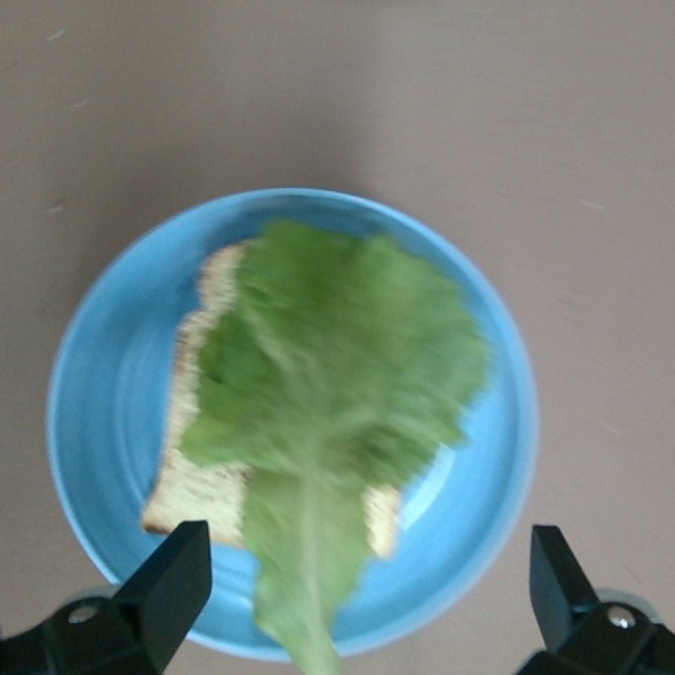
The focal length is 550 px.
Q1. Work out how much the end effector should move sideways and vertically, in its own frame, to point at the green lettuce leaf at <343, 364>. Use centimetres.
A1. 1.5 cm to the left, 4.5 cm up.

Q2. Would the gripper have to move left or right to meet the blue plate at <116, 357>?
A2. Left.

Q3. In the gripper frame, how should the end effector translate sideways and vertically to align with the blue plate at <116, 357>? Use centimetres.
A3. 10.8 cm to the left, 4.6 cm up.

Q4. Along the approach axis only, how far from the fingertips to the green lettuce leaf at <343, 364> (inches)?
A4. 2.0 in.

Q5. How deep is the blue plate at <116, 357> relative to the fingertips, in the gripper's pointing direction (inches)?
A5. 2.4 in.

